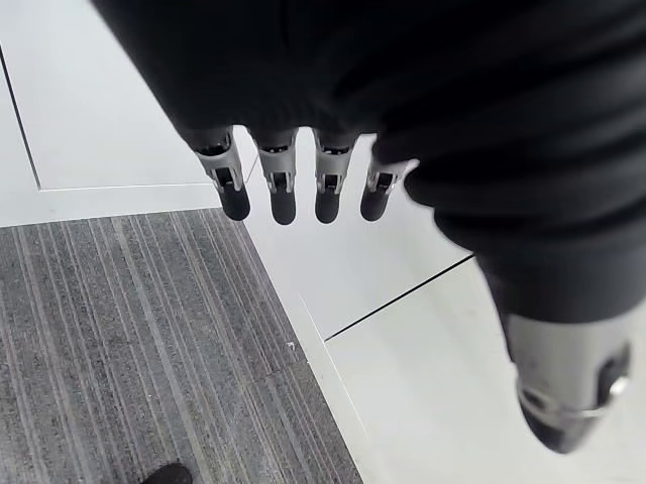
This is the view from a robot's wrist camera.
Can you tell how far the spot at (139, 189) is from the camera? -> 597 millimeters
How far does the camera sit from the spot at (350, 291)? -> 543 millimeters
Camera distance of the spot at (575, 400)? -> 90 millimeters
I want to know how far the spot at (347, 316) is from the camera. -> 564 millimeters
The spot at (597, 455) to the spot at (232, 408), how far? -> 547 millimeters
